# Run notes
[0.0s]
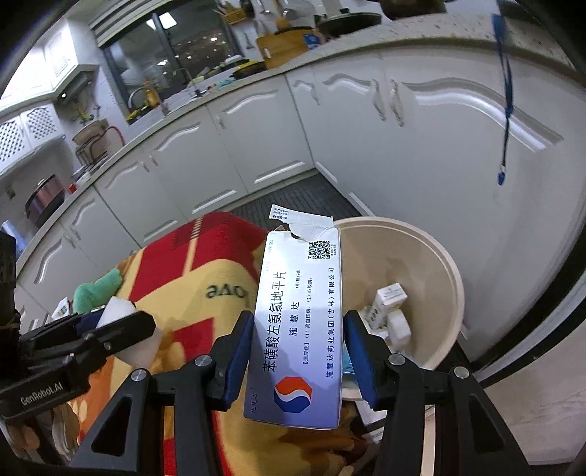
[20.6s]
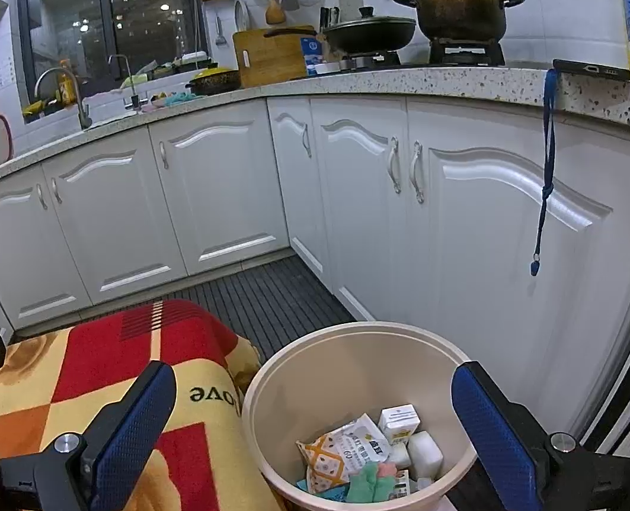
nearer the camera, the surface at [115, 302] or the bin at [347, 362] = bin at [347, 362]
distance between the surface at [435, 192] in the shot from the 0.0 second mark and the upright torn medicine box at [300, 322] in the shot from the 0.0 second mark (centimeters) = 44.6
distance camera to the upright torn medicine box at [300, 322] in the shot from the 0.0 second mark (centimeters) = 10.9
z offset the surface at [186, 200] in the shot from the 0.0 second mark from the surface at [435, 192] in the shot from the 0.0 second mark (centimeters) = 91.3
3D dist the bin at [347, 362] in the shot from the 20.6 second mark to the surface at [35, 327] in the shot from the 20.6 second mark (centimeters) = 154.9
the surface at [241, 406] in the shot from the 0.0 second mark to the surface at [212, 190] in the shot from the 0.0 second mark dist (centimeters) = 138.0
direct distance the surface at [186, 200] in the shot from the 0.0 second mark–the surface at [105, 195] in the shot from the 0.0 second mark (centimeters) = 61.4
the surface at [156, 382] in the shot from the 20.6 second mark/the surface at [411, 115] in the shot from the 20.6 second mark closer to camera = surface at [156, 382] in the shot from the 20.6 second mark
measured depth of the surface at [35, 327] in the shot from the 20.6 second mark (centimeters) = 128.8
